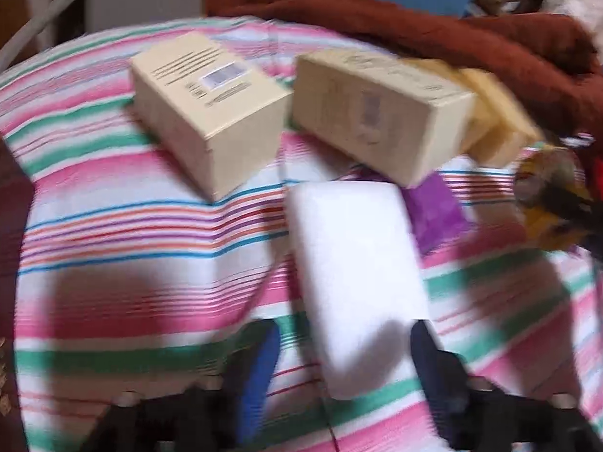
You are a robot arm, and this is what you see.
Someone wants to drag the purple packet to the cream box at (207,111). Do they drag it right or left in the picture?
left
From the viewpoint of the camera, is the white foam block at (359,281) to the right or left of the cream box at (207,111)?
right
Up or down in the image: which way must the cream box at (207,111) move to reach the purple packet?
down
